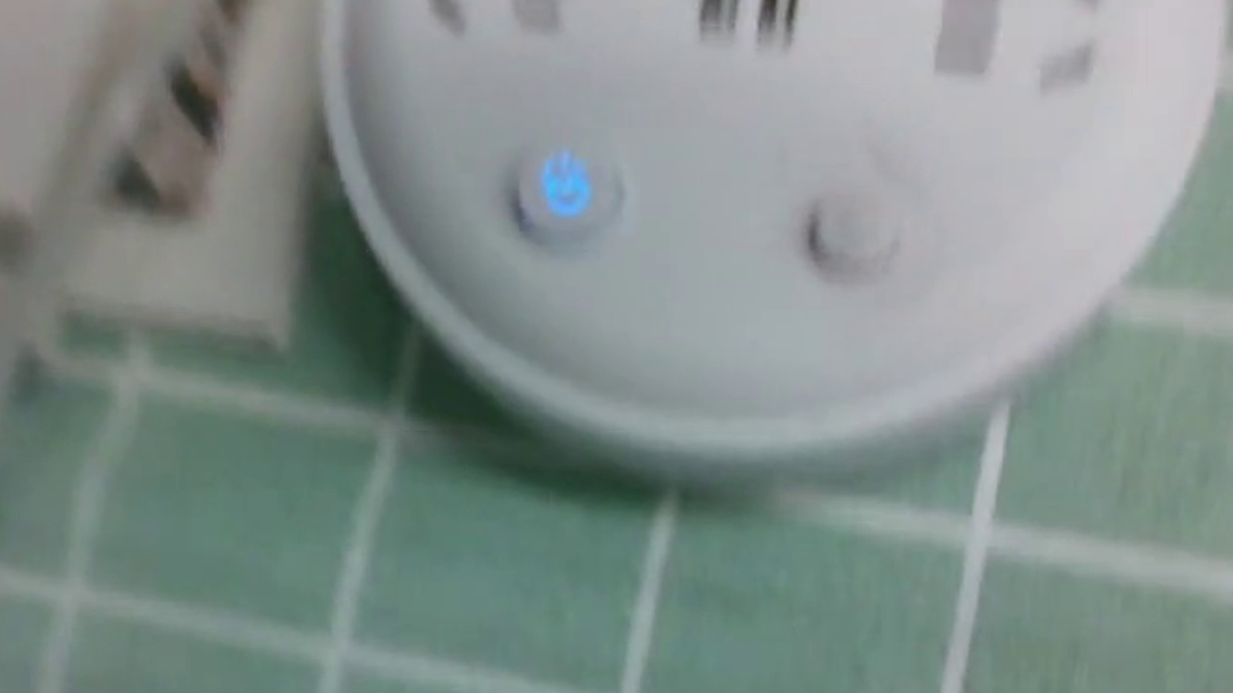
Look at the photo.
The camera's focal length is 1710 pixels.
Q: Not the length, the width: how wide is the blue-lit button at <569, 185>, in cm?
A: 1.5 centimeters
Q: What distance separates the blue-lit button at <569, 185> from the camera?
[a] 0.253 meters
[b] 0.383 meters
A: a
